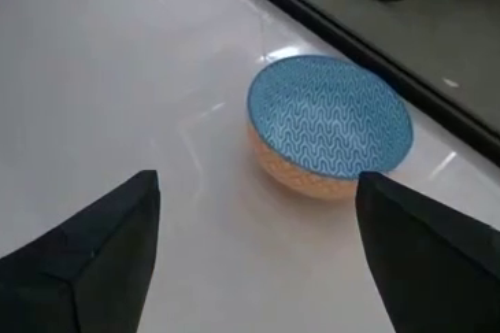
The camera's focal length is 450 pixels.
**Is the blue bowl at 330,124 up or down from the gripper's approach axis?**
Move down.

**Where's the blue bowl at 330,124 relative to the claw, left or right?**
I'm going with right.

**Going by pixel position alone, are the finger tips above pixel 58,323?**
Yes.

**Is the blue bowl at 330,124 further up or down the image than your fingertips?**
In the image, the blue bowl at 330,124 appears further up.

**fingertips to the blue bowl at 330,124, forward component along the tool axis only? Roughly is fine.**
Still 23cm.

